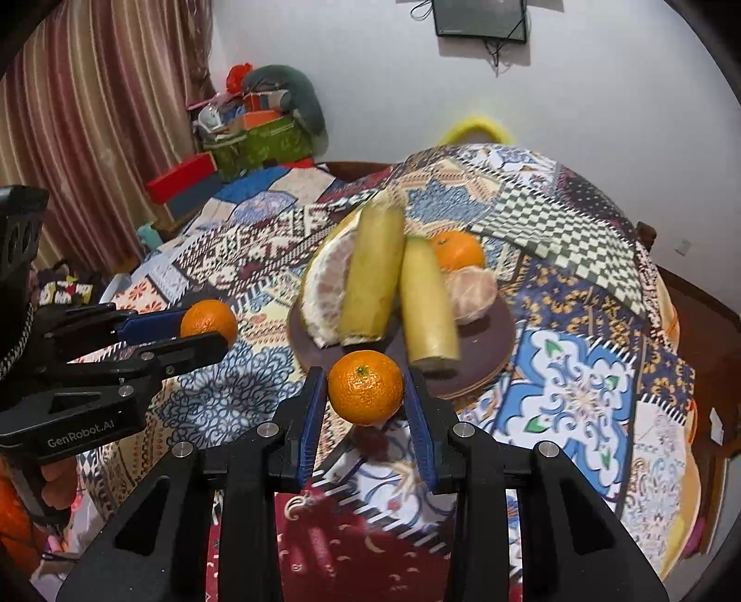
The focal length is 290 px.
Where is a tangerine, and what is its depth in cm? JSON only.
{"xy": [366, 381], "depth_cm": 11.3}
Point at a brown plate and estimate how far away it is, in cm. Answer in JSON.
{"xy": [487, 339], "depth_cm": 21.4}
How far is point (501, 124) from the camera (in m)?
0.99
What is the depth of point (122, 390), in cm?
7.7
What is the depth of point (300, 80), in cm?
116.4
